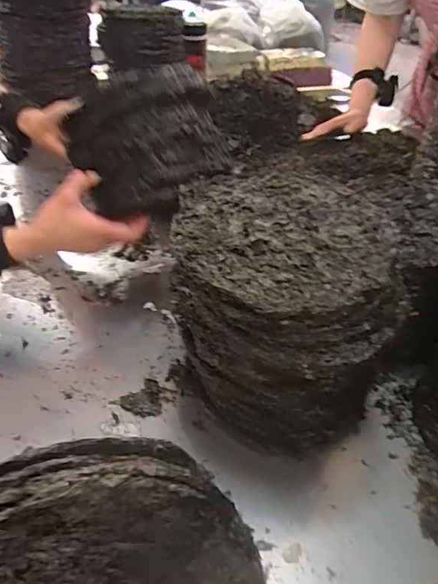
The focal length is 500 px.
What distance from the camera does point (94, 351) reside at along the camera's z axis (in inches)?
25.13

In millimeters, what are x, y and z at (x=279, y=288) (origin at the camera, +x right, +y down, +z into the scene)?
(51, -3, 420)

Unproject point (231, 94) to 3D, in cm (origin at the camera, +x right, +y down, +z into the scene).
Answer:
(2.8, -44.1, 110.9)

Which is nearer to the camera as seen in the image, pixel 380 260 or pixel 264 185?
pixel 380 260

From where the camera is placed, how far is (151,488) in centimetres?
24.2

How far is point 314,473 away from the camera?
1.754ft

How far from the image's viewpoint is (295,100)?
1.18m

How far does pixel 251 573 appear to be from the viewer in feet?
0.95

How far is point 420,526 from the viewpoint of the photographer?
1.663 feet

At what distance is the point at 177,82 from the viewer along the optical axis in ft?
2.00

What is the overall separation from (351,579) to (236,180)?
1.301 feet

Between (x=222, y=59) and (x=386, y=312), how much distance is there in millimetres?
1193

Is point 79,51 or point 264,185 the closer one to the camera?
point 264,185

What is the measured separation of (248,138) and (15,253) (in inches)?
25.80

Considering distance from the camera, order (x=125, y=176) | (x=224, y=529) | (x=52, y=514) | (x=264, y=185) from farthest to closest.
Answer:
(x=125, y=176) > (x=264, y=185) > (x=224, y=529) > (x=52, y=514)

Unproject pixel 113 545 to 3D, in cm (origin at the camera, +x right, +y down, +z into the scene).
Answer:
(-5.2, 12.5, 24.5)

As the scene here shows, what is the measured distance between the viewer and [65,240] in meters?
0.61

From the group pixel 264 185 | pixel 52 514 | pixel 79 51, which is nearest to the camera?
pixel 52 514

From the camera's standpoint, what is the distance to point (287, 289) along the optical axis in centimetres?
42.0

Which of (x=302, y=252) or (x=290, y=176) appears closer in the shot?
(x=302, y=252)

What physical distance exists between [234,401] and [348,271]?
195mm

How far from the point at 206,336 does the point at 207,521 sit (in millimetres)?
222

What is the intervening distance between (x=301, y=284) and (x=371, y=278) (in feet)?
0.20
